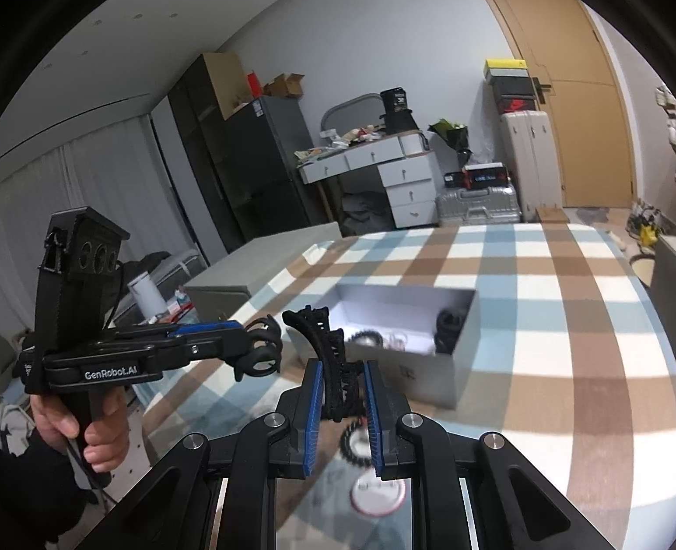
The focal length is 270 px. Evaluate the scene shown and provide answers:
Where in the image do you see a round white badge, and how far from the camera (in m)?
(378, 493), 0.147 m

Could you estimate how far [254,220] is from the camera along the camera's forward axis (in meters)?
2.505

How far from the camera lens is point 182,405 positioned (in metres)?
0.311

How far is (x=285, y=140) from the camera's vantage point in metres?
1.958

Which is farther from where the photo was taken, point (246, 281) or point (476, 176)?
point (476, 176)

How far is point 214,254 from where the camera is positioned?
3.079 meters

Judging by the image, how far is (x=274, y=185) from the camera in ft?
6.930

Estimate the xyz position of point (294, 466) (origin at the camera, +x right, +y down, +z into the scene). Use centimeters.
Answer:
(-1.3, 5.2, 6.0)

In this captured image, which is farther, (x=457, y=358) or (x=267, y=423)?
(x=457, y=358)

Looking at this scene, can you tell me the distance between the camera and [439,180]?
169.2cm

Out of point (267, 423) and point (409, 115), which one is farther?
point (409, 115)

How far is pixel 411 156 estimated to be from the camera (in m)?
1.569

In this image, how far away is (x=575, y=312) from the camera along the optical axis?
8.77 inches

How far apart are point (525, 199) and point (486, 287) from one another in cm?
137.5

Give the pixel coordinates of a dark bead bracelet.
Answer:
(352, 440)

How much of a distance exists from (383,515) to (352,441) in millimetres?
74

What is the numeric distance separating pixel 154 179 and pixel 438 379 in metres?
3.838

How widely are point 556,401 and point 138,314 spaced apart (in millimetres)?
1704

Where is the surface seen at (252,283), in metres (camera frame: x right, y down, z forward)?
(-0.179, 0.017, 0.547)
